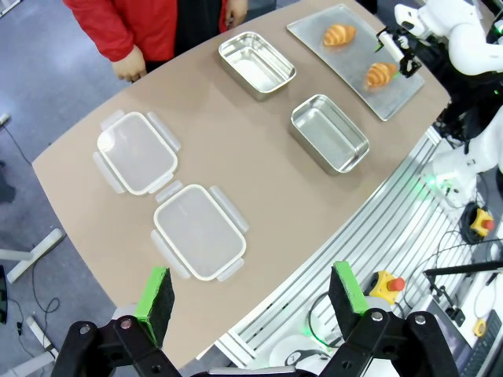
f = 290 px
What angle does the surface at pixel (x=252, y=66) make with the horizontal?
1 degree
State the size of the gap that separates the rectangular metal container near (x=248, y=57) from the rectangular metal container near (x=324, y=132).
6.4 centimeters
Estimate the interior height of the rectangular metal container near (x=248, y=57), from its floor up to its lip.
5.1 centimeters
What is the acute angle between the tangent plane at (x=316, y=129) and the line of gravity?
89 degrees
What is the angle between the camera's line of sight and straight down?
17 degrees
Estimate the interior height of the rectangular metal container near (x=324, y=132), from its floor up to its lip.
5.1 centimeters
